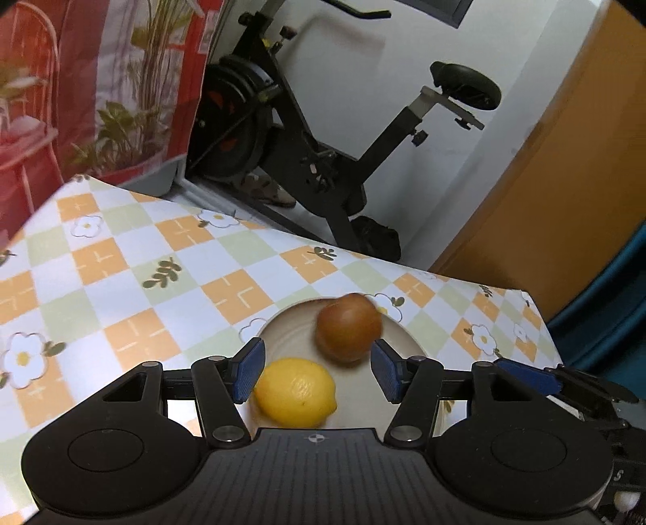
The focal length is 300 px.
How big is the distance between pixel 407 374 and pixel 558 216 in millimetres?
563

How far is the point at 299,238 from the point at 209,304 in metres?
0.168

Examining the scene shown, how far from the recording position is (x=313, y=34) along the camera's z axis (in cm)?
89.0

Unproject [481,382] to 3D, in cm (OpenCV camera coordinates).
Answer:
(5.0, 3.3, 7.8)

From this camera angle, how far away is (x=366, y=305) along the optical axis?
25.7 centimetres

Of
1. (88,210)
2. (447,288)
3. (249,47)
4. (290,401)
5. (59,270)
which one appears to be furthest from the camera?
(249,47)

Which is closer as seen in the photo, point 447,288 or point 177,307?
point 177,307

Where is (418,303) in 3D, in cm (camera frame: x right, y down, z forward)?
(13.8, 4.1, 39.1)

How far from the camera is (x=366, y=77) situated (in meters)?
0.934

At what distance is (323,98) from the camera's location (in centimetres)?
103.8

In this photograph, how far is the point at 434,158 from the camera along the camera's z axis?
1.020 meters

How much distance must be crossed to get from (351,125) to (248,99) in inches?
16.65

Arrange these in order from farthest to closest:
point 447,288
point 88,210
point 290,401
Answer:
point 447,288, point 88,210, point 290,401

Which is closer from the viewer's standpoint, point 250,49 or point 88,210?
point 88,210

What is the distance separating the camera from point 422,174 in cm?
107.4

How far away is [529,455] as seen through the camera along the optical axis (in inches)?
1.73

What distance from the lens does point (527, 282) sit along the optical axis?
537 mm

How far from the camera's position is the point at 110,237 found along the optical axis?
0.279m

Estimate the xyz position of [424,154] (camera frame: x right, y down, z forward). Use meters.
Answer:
(0.405, -0.447, 1.026)

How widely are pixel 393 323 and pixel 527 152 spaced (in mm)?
413

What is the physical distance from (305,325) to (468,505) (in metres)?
0.251

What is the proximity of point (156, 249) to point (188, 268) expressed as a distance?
4.5cm

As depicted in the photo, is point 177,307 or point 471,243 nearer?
point 177,307
